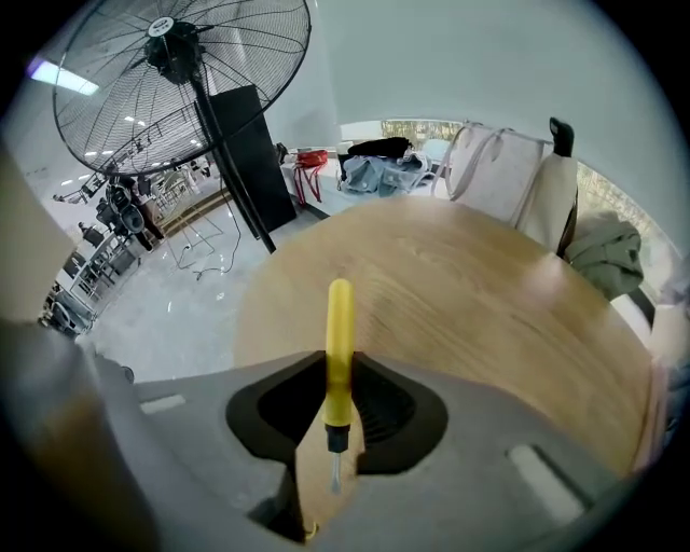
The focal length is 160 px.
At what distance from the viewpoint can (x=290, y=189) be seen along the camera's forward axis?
4.489ft

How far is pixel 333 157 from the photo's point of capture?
104.8cm

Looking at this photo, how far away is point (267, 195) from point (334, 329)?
50.88 inches

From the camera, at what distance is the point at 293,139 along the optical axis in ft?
4.059

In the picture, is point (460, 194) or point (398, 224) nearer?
point (398, 224)

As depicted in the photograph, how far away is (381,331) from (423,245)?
15.2cm

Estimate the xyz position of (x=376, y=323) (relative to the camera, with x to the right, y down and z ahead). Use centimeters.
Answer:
(3.9, 5.5, 16.3)

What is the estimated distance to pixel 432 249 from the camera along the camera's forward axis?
22.0 centimetres

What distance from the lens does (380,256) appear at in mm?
229

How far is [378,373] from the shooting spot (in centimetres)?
7.4

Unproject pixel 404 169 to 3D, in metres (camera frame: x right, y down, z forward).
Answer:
(0.228, -0.357, 0.492)

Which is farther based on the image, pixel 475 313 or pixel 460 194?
pixel 460 194

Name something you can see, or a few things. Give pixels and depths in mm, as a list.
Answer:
- handle (340, 325): 110 mm

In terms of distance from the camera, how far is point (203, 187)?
241.0 cm

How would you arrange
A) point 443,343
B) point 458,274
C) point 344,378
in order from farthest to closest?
point 458,274, point 443,343, point 344,378

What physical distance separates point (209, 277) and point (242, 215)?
1.721 ft

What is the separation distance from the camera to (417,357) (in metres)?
0.131

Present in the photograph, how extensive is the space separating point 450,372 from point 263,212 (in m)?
1.368
